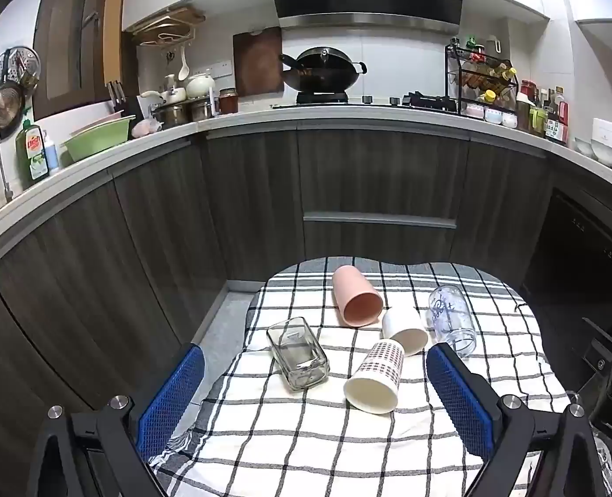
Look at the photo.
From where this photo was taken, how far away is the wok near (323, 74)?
87.5 centimetres
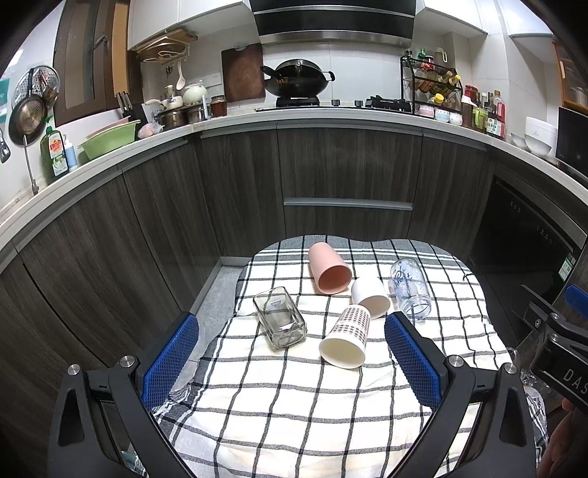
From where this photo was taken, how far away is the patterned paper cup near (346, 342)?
29.2 centimetres
